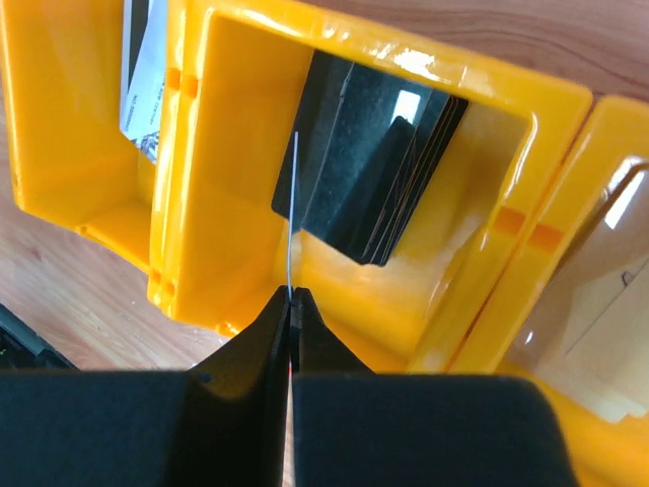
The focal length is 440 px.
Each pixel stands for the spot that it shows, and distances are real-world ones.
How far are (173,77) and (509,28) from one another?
12.5cm

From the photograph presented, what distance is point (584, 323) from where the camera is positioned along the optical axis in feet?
0.572

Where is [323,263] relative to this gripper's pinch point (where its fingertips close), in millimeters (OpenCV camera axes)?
(10, -8, 94)

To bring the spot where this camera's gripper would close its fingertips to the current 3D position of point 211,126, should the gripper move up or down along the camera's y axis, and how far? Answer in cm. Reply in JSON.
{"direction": "up", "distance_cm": 6.1}

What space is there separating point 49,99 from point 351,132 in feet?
0.529

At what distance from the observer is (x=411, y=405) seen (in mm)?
33

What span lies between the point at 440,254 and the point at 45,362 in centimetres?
48.4

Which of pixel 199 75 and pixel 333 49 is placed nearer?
pixel 333 49

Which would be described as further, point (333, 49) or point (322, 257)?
point (322, 257)

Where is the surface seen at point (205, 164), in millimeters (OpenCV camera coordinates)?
(-45, -30, 165)

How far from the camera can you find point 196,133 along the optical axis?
154 mm

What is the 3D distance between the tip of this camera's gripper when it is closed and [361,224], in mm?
61

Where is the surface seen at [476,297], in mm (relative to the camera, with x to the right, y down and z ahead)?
(42, 15, 121)

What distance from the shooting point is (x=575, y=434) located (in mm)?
202

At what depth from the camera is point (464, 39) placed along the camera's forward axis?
0.565 feet

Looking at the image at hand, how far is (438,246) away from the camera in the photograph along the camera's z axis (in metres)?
0.206

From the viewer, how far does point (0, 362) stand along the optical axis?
494mm

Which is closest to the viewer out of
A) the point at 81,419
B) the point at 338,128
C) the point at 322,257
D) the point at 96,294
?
the point at 81,419

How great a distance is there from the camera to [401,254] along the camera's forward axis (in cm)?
21.7

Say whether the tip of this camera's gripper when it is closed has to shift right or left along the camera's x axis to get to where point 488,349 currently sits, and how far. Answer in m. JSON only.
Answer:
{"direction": "right", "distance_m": 0.057}

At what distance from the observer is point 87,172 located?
261mm

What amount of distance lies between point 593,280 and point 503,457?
0.539 feet

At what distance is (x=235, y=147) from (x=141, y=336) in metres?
0.254

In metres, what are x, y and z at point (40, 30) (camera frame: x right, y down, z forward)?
(-0.135, -0.101, 0.201)

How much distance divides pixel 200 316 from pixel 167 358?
0.167m

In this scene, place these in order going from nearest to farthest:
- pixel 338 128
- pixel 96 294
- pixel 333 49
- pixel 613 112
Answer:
pixel 613 112, pixel 333 49, pixel 338 128, pixel 96 294
